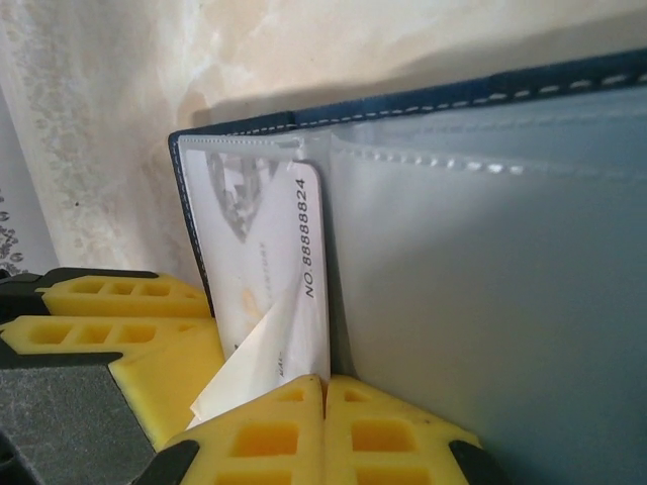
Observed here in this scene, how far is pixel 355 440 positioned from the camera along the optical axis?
70 mm

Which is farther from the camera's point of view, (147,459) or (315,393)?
(147,459)

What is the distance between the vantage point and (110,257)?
27.8 cm

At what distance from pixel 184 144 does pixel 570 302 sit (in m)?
0.098

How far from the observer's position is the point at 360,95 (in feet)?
0.242

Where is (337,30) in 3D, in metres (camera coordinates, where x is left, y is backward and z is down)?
(-0.003, -0.074, -0.040)

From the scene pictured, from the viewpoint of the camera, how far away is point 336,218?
0.079 metres

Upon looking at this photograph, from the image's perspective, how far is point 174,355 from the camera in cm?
11.7

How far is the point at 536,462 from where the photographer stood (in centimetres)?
6.2

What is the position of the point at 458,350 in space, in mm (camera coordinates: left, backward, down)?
(-23, -67, 17)

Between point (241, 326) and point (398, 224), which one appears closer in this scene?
point (398, 224)

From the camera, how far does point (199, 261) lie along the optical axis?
0.130m

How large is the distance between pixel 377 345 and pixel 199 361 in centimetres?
6.9

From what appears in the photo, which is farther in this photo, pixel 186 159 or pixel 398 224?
pixel 186 159

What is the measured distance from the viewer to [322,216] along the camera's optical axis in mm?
81

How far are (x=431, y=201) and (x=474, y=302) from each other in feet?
0.057

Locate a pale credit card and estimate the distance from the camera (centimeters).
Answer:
(268,254), 9.5 centimeters

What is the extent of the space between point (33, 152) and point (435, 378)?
20.26 inches
